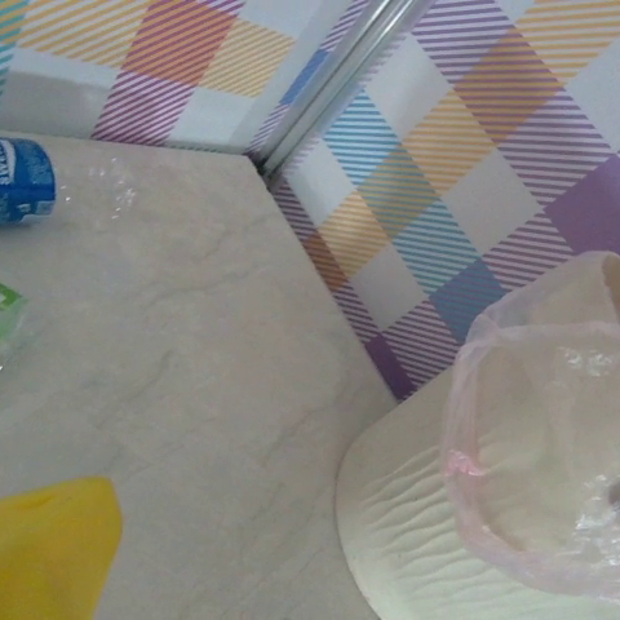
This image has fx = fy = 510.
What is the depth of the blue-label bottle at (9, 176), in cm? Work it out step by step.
Physical size ≈ 6.2 cm
Edge pixels: (9, 138), (9, 224)
Size in pixels = 224 − 138 = 86 px
Depth = focal length × physical size ÷ size in pixels = 510 × 6.2 ÷ 86 = 36.8 cm
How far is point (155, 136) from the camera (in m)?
0.572
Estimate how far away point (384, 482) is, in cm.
41.1
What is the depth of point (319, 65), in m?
0.625
